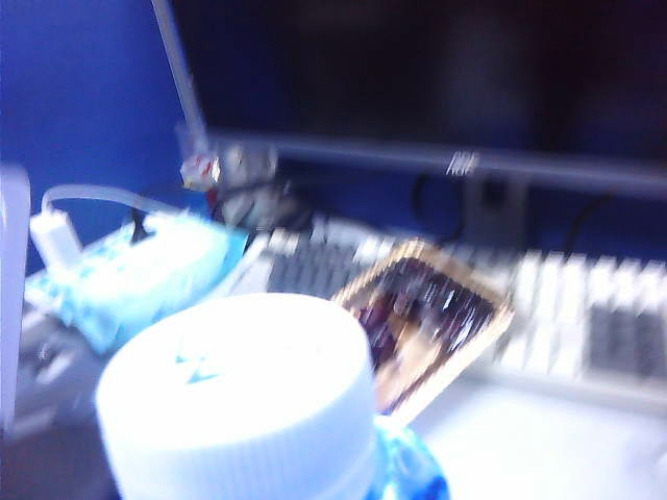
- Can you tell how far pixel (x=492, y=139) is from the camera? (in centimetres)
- 38.1 cm
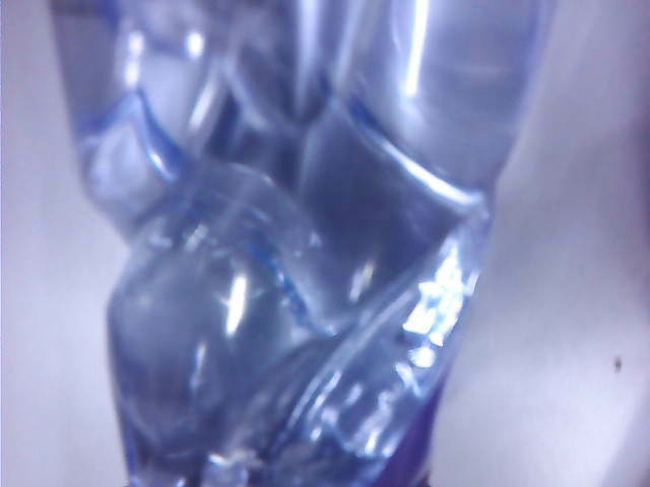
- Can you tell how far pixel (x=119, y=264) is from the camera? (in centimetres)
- 11.0 cm
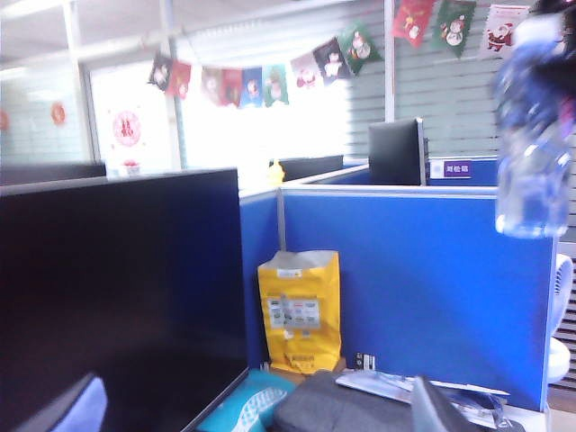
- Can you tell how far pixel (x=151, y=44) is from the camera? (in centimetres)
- 283.3 cm
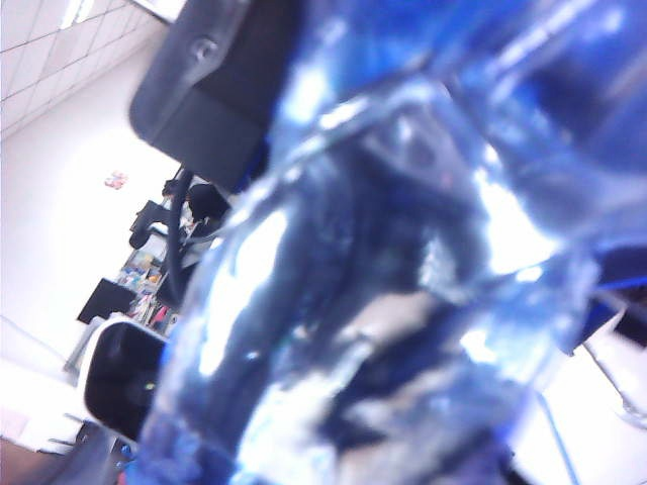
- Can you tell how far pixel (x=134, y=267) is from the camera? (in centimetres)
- 304.9 cm
